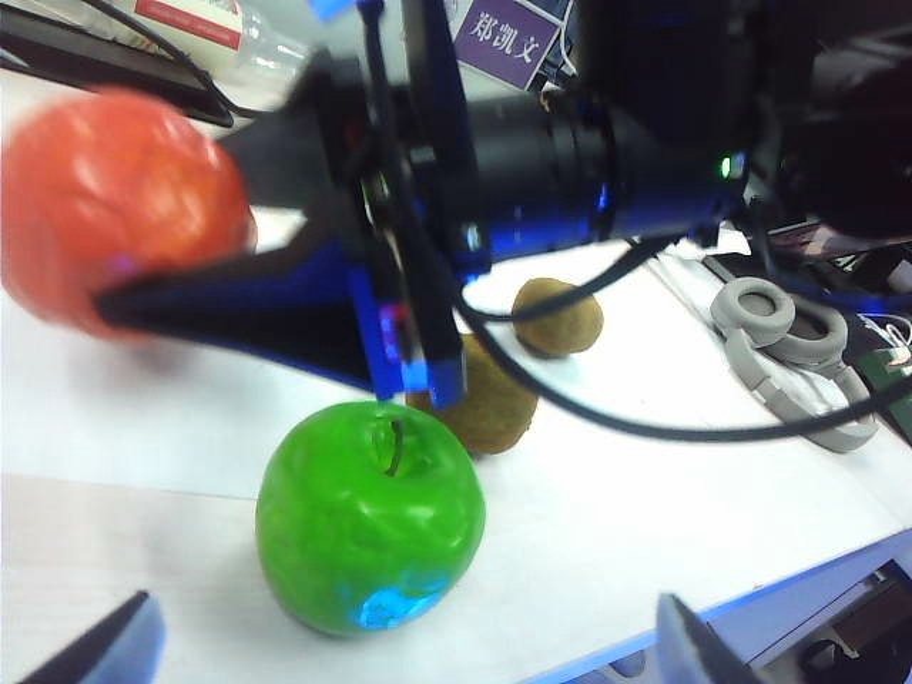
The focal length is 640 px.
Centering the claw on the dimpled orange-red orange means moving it 86 millimeters left and 30 millimeters up.
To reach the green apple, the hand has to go left.
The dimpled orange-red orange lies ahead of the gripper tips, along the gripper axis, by 107 millimeters.
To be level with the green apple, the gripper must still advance 90 millimeters.
